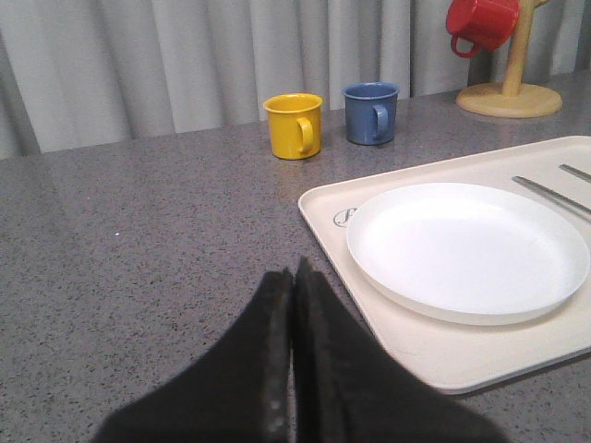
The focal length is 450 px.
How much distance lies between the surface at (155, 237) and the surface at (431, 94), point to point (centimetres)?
About 57.8 centimetres
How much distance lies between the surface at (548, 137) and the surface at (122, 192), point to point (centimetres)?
About 55.5 centimetres
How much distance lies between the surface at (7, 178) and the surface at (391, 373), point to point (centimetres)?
About 67.2 centimetres
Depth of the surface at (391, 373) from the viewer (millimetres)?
About 73 millimetres
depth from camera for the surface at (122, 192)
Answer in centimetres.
About 55.0 centimetres
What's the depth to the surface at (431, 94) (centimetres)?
About 82.0 centimetres
